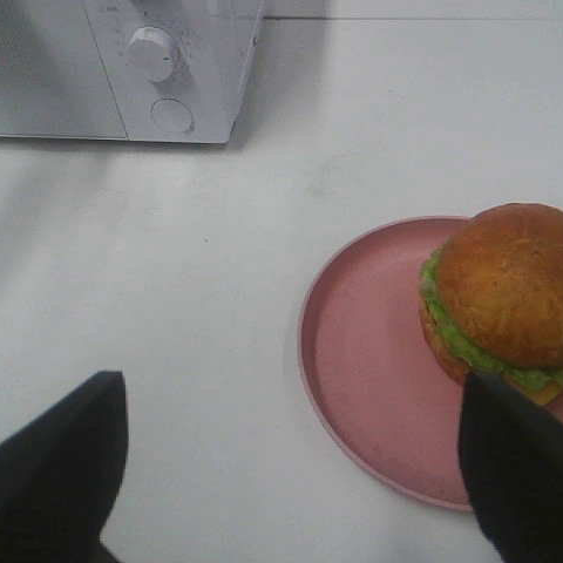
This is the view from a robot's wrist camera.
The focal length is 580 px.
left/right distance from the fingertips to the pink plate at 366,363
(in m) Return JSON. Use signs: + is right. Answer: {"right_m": 0.052}
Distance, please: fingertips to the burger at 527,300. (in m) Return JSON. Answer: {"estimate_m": 0.224}
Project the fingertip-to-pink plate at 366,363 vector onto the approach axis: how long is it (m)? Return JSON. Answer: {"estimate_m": 0.236}
